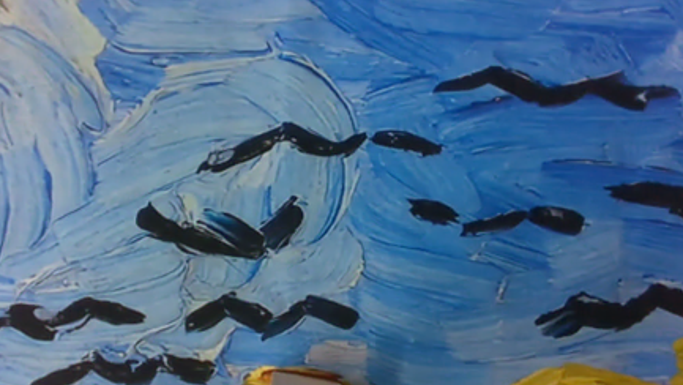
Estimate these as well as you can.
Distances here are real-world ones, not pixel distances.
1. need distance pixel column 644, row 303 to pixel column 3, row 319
The estimated distance from pixel column 3, row 319 to pixel column 644, row 303 is 273 mm.
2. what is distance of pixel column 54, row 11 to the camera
Relative to the camera, pixel column 54, row 11 sits at a depth of 301 mm.
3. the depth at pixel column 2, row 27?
The camera's distance to pixel column 2, row 27 comes out to 301 mm.
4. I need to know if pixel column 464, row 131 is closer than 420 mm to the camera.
yes
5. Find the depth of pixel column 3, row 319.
Pixel column 3, row 319 is at a depth of 301 mm.
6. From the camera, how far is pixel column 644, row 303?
In camera coordinates, pixel column 644, row 303 has a depth of 306 mm.
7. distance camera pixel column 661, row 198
Pixel column 661, row 198 has a depth from the camera of 306 mm.
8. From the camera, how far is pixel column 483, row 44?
From where the picture was taken, pixel column 483, row 44 is about 303 mm away.
